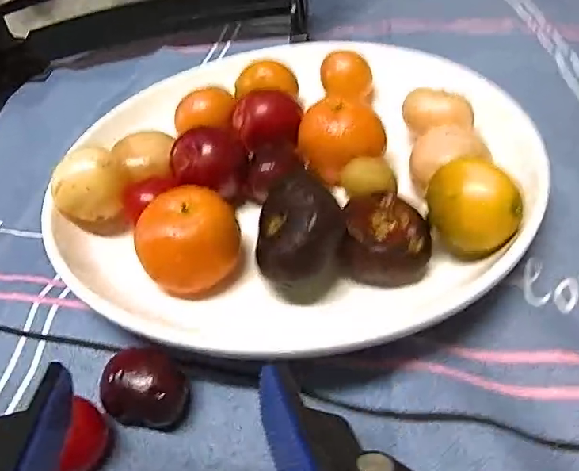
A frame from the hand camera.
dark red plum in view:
YES
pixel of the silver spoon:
No silver spoon in view
